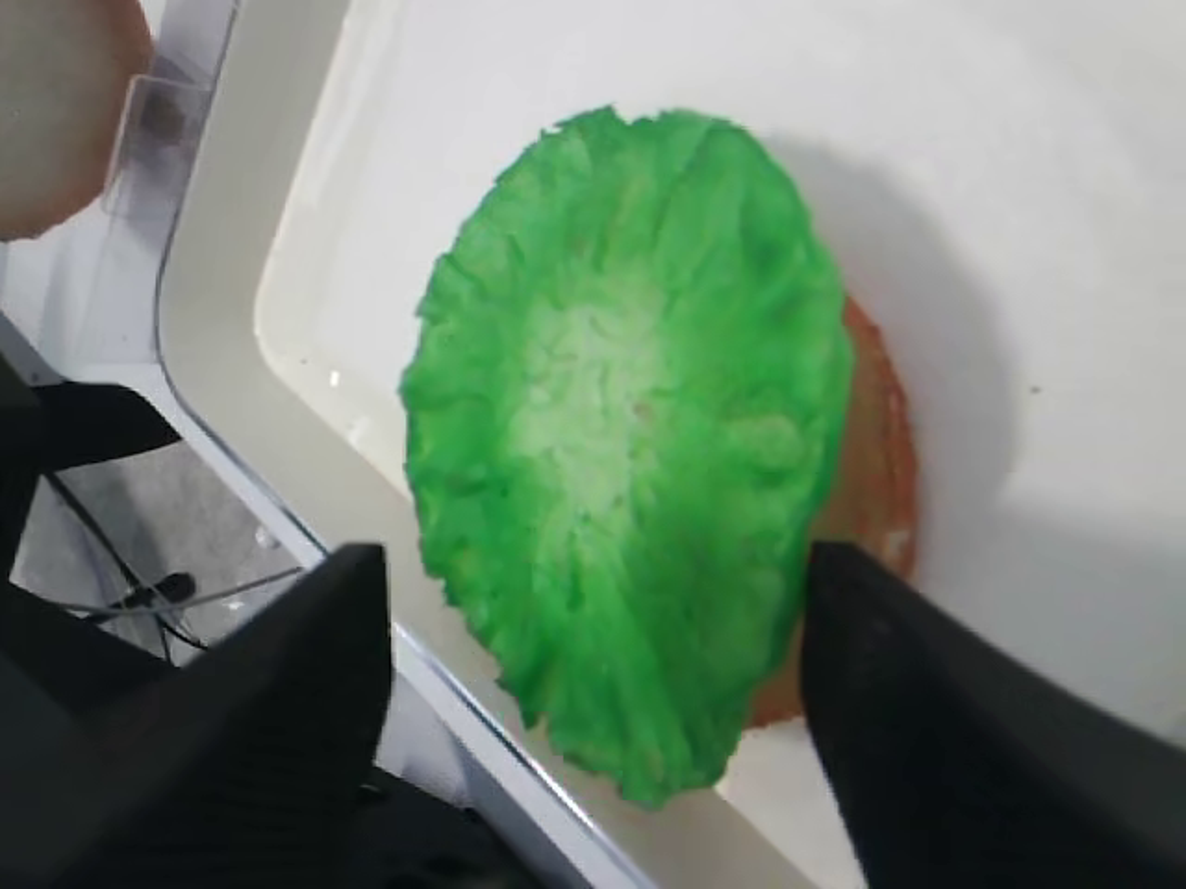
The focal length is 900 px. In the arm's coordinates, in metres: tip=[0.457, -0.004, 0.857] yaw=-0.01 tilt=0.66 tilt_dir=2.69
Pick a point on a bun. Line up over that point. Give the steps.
Bun: pixel (890, 465)
Spot straight below the gripper: (629, 586)
Error right in the image: about 0.022 m
Error up in the image: about 0.013 m
Image right, in the arm's axes = (cos(yaw), sin(yaw)) = (cos(-0.01), sin(-0.01)) = (1.000, -0.010)
Image up, in the arm's axes = (-sin(yaw), cos(yaw)) = (0.010, 1.000)
Move = error right * image right + error up * image up = 0.022 * (1.000, -0.010) + 0.013 * (0.010, 1.000) = (0.022, 0.013) m
Goal = tip + move = (0.457, -0.004) + (0.022, 0.013) = (0.479, 0.009) m
Distance to move = sqrt(0.022^2 + 0.013^2) = 0.026 m
Lined up to begin with (within 0.02 m)? 0.026 >= 0.02, so no
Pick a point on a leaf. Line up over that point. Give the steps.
Leaf: pixel (621, 426)
Spot straight below the gripper: (629, 586)
Error right in the image: about -0.002 m
Error up in the image: about 0.023 m
Image right, in the arm's axes = (cos(yaw), sin(yaw)) = (cos(-0.01), sin(-0.01)) = (1.000, -0.010)
Image up, in the arm's axes = (-sin(yaw), cos(yaw)) = (0.010, 1.000)
Move = error right * image right + error up * image up = -0.002 * (1.000, -0.010) + 0.023 * (0.010, 1.000) = (-0.002, 0.023) m
Goal = tip + move = (0.457, -0.004) + (-0.002, 0.023) = (0.455, 0.019) m
Distance to move = sqrt((-0.002)^2 + 0.023^2) = 0.023 m
Lined up to begin with (within 0.02 m)? 0.023 >= 0.02, so no
